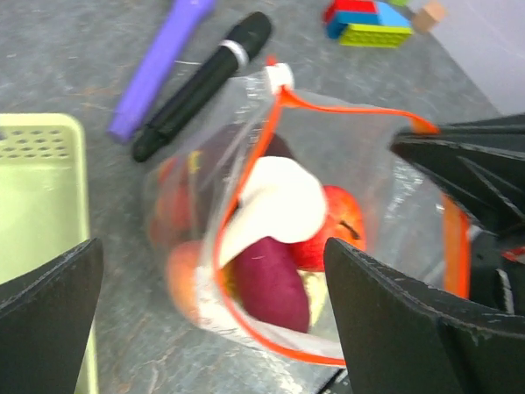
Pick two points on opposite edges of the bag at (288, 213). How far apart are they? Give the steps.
Real size ≈ 24.3 cm
Endpoints: (160, 164), (467, 282)
Apparent size = sqrt((467 - 160)^2 + (282 - 164)^2) = 329 px
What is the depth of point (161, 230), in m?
0.33
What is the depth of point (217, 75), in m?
0.42
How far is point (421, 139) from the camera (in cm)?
21.3
